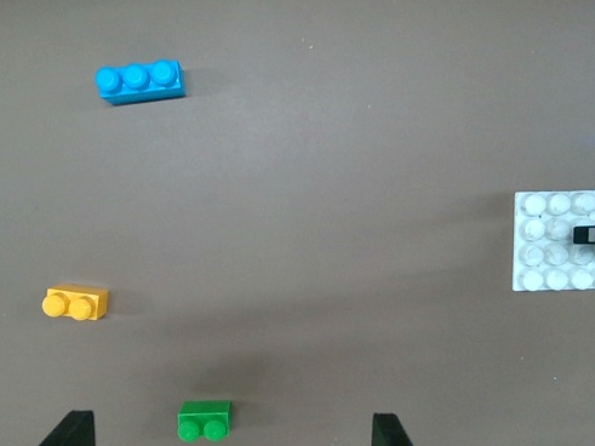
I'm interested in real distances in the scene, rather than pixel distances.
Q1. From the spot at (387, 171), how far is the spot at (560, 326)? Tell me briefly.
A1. Around 30.6 centimetres.

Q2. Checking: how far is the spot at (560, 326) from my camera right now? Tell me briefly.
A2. Close to 62.7 centimetres.

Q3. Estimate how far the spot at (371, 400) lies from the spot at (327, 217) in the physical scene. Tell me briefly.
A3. About 24.8 centimetres, straight-line.

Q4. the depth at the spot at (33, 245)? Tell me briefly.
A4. 57.3 centimetres or so.

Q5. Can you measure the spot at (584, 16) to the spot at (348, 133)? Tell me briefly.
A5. Straight line: 32.0 centimetres.

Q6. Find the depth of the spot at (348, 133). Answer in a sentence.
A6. I'd estimate 59.4 centimetres.

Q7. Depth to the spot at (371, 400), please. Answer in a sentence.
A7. I'd say 61.4 centimetres.

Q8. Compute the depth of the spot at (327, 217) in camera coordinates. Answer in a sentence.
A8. I'd estimate 59.8 centimetres.

